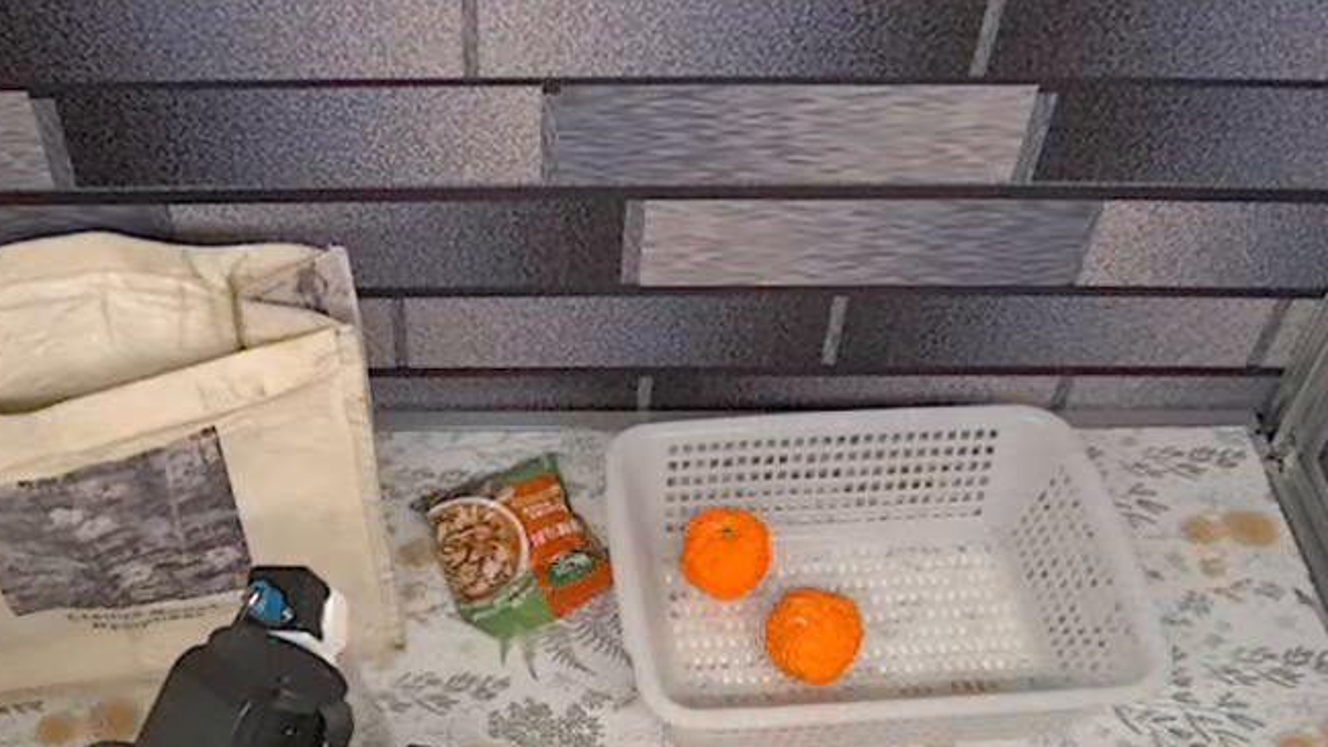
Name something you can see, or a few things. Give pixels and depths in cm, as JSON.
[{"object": "green red snack packet", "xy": [516, 555], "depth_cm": 113.6}]
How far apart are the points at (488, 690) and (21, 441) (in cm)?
37.8
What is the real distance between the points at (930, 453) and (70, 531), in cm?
62.1
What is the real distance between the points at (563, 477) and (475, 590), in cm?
14.3
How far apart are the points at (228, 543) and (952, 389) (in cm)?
64.4
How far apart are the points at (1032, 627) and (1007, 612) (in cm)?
2.4
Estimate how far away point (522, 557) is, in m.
1.133
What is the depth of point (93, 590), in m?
1.001
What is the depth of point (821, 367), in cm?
124.4
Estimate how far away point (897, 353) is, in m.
1.232
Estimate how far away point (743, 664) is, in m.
1.081
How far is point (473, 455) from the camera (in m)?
1.221
